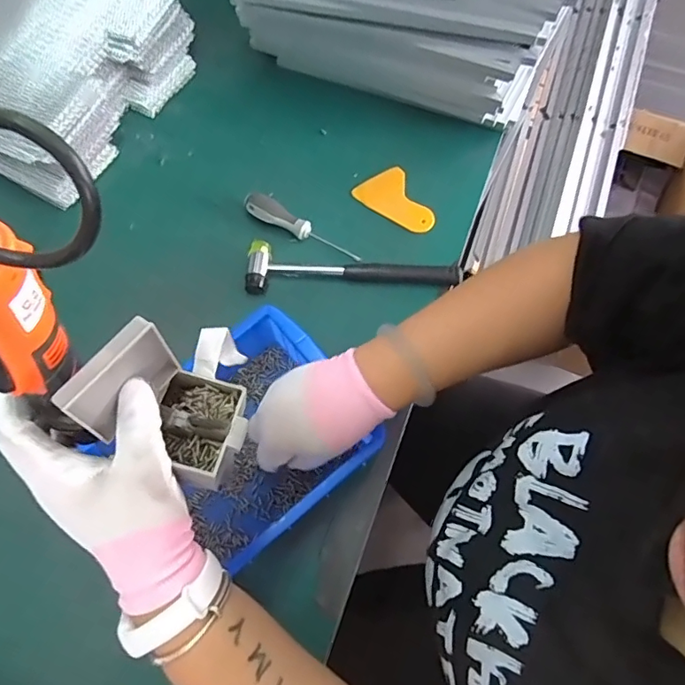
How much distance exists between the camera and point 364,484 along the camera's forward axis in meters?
0.519

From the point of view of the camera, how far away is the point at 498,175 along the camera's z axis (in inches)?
35.87

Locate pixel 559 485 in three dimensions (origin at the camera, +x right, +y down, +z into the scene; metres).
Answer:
(0.127, 0.084, 0.300)

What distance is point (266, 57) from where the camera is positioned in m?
0.710

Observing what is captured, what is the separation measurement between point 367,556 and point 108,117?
89.9 cm

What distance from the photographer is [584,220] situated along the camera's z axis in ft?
1.337

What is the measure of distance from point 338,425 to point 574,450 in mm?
183

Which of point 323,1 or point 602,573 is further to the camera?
point 323,1

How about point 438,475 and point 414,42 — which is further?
point 438,475

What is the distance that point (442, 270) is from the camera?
1.917 feet

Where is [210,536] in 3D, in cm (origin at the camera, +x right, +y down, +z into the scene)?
(-12.6, 18.5, 48.9)

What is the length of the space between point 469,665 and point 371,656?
372 mm

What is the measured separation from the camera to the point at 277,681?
1.018 feet

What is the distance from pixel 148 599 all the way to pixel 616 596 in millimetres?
249

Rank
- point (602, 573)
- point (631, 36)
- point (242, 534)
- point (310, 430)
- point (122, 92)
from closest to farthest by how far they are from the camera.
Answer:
point (602, 573)
point (310, 430)
point (242, 534)
point (122, 92)
point (631, 36)

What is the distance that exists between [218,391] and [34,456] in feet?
0.356

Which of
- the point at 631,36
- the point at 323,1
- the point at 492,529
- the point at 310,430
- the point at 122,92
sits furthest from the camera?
the point at 631,36

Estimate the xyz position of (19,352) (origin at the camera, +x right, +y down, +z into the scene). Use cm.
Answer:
(-15.8, 0.5, 25.1)

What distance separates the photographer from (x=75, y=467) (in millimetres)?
291

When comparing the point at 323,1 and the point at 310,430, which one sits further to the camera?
the point at 323,1

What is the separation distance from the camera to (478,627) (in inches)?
11.14

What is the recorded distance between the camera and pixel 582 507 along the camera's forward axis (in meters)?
0.288

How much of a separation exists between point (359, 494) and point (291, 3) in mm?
529
